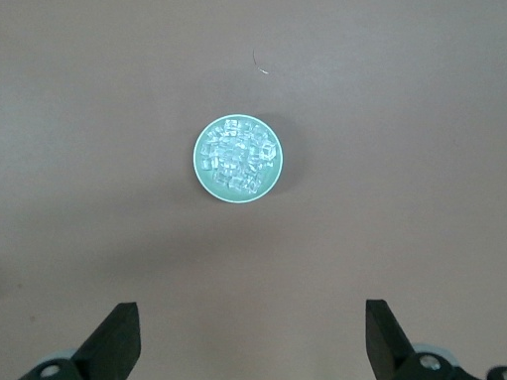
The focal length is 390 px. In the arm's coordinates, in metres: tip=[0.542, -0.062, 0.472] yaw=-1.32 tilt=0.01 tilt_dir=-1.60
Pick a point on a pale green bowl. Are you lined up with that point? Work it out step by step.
Pale green bowl: at (214, 189)
Going straight down, the gripper lands at: (264, 173)
Error right in the image ≈ -0.077 m
Error up in the image ≈ -0.021 m
Image right, in the arm's axes = (cos(yaw), sin(yaw)) = (cos(-1.32), sin(-1.32)) = (0.248, -0.969)
Image up, in the arm's axes = (-sin(yaw), cos(yaw)) = (0.969, 0.248)
Move = error right × image right + error up × image up = -0.077 × (0.248, -0.969) + (-0.021) × (0.969, 0.248) = (-0.039, 0.069) m
Goal = tip + move = (0.542, -0.062) + (-0.039, 0.069) = (0.503, 0.007) m
Length of the move = √((-0.039)² + 0.069²) = 0.079 m
Lined up (within 0.02 m)? 0.079 ≥ 0.02, so no
